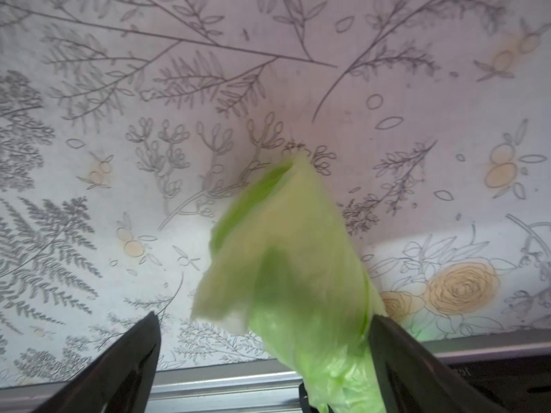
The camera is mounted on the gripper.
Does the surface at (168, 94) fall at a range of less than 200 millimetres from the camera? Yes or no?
yes
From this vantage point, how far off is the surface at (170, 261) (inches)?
5.7 inches
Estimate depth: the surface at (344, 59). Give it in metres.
0.100 metres
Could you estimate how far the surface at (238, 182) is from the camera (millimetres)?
123 millimetres
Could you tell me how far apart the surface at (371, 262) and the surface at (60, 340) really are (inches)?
9.7 inches
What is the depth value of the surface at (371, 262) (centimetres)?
14.7 centimetres
